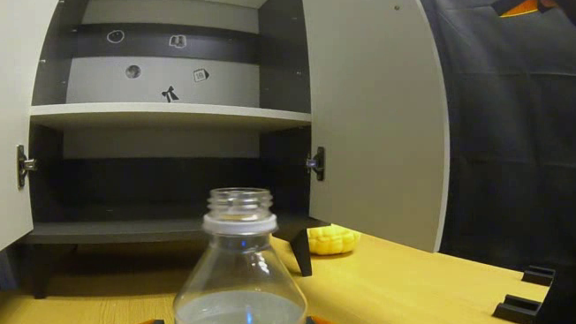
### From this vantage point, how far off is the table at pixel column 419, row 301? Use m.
That's 0.403 metres.

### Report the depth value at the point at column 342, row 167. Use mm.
Estimated at 430 millimetres.

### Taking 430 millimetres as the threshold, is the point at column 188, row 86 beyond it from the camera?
Yes

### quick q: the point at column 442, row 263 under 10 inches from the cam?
No

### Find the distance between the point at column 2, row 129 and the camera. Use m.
That's 0.195 metres.

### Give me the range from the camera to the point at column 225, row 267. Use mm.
Its depth is about 111 millimetres.

